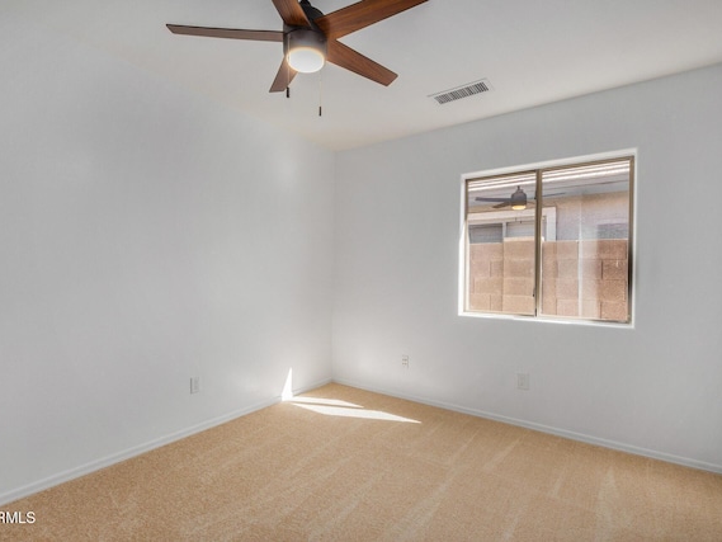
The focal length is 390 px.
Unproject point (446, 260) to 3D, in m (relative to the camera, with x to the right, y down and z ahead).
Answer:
(0.81, -0.10, 3.72)

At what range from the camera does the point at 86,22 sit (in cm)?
215

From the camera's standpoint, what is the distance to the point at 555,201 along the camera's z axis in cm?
330

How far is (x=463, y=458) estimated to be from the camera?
8.86ft

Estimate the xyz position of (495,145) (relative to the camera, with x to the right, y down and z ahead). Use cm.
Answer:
(118, -110, 344)

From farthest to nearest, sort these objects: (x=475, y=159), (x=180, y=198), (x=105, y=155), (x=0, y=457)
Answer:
(x=475, y=159) → (x=180, y=198) → (x=105, y=155) → (x=0, y=457)

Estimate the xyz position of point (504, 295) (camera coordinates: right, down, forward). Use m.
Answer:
(1.29, 0.22, 3.53)

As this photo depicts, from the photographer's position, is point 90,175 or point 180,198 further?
point 180,198

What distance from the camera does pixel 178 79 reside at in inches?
110

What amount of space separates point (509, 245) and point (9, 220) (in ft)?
11.7

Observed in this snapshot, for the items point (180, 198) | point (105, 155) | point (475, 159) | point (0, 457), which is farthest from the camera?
point (475, 159)

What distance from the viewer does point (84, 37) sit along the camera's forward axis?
2297mm

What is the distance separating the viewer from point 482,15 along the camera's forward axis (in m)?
2.09

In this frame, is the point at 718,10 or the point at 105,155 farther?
the point at 105,155

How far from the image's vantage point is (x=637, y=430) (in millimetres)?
2825

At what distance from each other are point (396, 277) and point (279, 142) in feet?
5.79

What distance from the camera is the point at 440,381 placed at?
3713 mm

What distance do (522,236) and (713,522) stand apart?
216 centimetres

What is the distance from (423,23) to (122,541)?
120 inches

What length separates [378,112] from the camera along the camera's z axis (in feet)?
11.0

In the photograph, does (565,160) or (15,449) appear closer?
(15,449)

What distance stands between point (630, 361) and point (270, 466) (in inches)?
103

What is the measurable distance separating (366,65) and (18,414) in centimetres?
271
